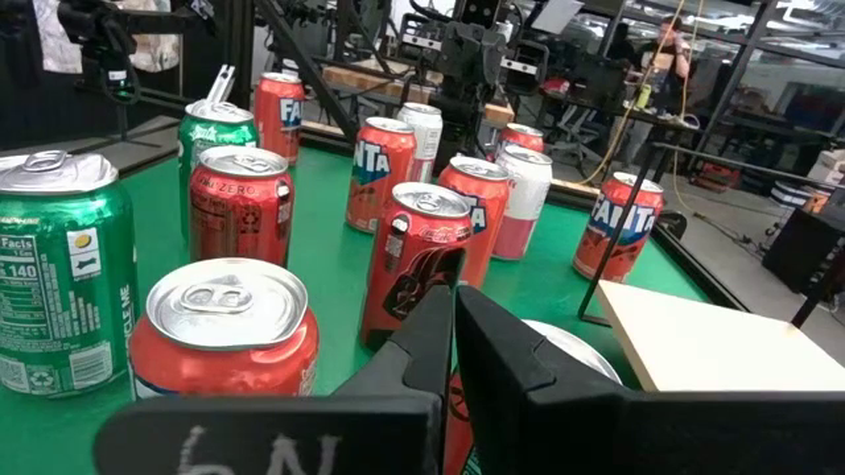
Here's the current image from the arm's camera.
**Left or right: which direction should I push the green Sprite can @ column 69, row 281 to close its gap with the photo's centre line?
[1] right
[2] left**
[1] right

**If we keep only the pixel columns to the right of the green Sprite can @ column 69, row 281's center, is the red cola can @ column 242, row 185's center kept?
[1] yes
[2] no**
[1] yes

**If the hand sits mid-frame, which side of it, right or left, has less room to spare because of the red cola can @ column 242, row 185?
[1] left
[2] right**
[1] left

